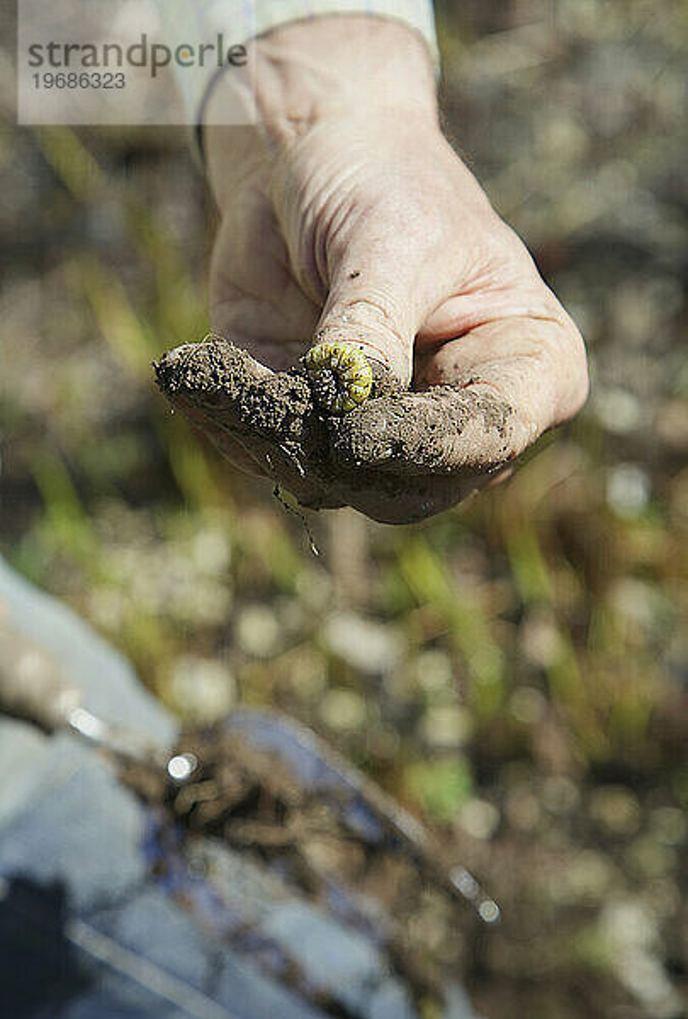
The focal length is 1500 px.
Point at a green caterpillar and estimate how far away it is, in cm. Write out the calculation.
Location: (338, 376)
Edge pixels: (321, 343), (354, 408)
Size in the image = √((354 − 321)² + (408 − 343)²) = 73 px
Physical size ≈ 1.8 cm
Depth = focal length × physical size / size in the image = 1500 × 1.8 / 73 = 37.0 cm
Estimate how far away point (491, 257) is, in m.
0.44
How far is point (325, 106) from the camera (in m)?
0.48
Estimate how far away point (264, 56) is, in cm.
50.5
